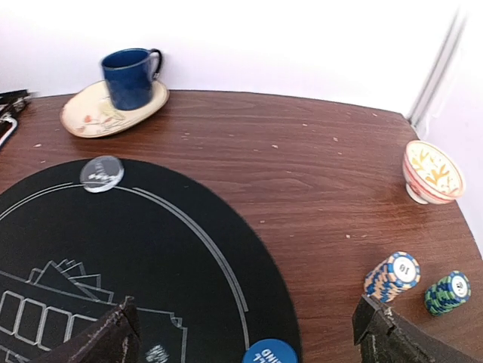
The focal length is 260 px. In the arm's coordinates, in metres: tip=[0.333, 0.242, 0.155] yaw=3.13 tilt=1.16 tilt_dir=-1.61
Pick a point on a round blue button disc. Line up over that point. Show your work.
Round blue button disc: pixel (267, 351)
Where the gripper would land: (239, 348)
Gap right in the image ≈ 0.025 m
Gap up in the image ≈ -0.004 m
Image right, in the arm's axes = (cos(yaw), sin(yaw)) = (cos(3.13), sin(3.13)) = (-1.000, 0.012)
Image up, in the arm's axes = (-sin(yaw), cos(yaw)) = (-0.012, -1.000)
Move = gap right × image right + gap up × image up = 0.025 × (-1.000, 0.012) + (-0.004) × (-0.012, -1.000) = (-0.025, 0.004) m
Target = tip + move = (0.333, 0.242) + (-0.025, 0.004) = (0.308, 0.246) m
Distance to move = √((-0.025)² + 0.004²) = 0.025 m
Lined up before moving (within 0.02 m)? 0.025 ≥ 0.02, so no
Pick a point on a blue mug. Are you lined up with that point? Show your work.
Blue mug: pixel (130, 77)
Where the gripper would land: (239, 348)
Gap right in the image ≈ -0.178 m
Gap up in the image ≈ 0.334 m
Image right, in the arm's axes = (cos(yaw), sin(yaw)) = (cos(3.13), sin(3.13)) = (-1.000, 0.012)
Image up, in the arm's axes = (-sin(yaw), cos(yaw)) = (-0.012, -1.000)
Move = gap right × image right + gap up × image up = -0.178 × (-1.000, 0.012) + 0.334 × (-0.012, -1.000) = (0.174, -0.336) m
Target = tip + move = (0.333, 0.242) + (0.174, -0.336) = (0.507, -0.094) m
Distance to move = √(0.174² + (-0.336)²) = 0.378 m
Lined up (within 0.02 m)? 0.378 ≥ 0.02, so no
